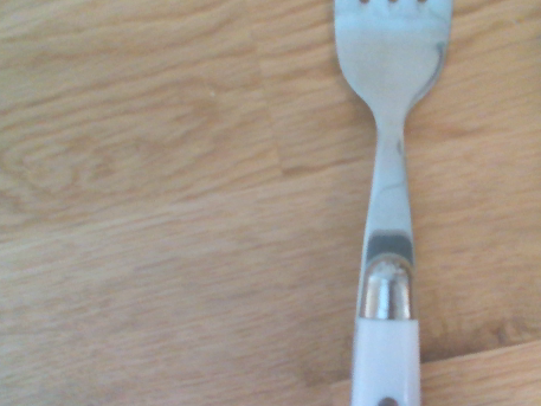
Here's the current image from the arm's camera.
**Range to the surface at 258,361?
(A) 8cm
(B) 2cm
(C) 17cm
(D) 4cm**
(C) 17cm

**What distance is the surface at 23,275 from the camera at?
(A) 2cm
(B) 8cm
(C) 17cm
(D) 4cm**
(C) 17cm

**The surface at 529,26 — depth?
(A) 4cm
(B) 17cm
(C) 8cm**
(B) 17cm

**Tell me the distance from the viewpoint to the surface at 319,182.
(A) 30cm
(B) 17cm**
(B) 17cm

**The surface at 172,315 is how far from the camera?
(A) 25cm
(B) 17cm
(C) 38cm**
(B) 17cm

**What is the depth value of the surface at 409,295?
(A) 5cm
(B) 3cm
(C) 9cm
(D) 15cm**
(D) 15cm

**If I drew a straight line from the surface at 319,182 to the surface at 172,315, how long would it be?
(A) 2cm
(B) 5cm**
(B) 5cm

